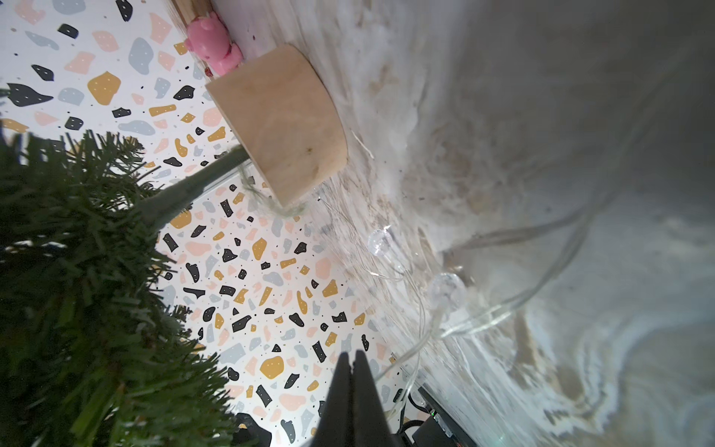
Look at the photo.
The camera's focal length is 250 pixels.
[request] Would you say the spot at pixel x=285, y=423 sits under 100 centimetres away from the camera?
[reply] Yes
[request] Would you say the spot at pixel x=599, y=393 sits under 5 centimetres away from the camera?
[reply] No
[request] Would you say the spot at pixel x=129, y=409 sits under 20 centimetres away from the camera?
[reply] Yes
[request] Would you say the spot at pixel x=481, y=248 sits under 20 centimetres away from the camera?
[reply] Yes
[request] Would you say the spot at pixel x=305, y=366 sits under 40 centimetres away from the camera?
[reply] No
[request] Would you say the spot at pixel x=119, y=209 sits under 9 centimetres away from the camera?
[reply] No
